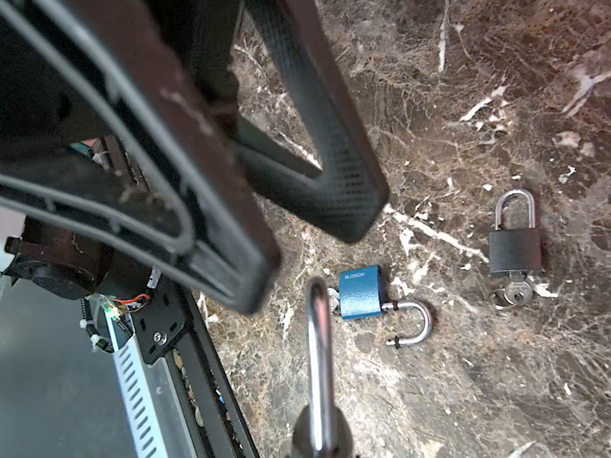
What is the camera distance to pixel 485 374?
25.4cm

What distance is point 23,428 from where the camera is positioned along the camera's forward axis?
521mm

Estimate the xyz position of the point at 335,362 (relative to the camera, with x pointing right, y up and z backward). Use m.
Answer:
(0.025, -0.103, -0.315)

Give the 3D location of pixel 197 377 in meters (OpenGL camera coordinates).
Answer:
(-0.107, -0.140, -0.387)

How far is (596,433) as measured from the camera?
0.213m

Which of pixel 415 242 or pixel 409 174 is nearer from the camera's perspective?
pixel 415 242

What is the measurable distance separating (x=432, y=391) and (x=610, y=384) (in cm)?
10.3

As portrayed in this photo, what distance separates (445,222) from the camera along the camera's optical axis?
0.305 metres

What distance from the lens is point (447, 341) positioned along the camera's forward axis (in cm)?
27.3

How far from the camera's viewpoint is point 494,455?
235 millimetres

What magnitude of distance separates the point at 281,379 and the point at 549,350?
206 millimetres

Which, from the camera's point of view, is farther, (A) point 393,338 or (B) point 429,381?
(A) point 393,338

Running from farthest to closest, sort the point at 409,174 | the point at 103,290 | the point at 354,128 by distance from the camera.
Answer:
the point at 103,290, the point at 409,174, the point at 354,128

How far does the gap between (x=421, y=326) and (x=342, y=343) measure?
6.6cm

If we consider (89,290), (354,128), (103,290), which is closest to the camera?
(354,128)

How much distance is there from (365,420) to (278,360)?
9.4cm

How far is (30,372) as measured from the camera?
55.4 cm

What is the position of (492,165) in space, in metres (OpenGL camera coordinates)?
(0.143, 0.044, -0.299)

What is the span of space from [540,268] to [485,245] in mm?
42

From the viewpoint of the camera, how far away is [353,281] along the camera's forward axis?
313mm

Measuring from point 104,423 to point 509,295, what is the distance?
1.429 feet

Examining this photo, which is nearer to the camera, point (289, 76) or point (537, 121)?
point (289, 76)

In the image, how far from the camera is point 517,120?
0.986ft
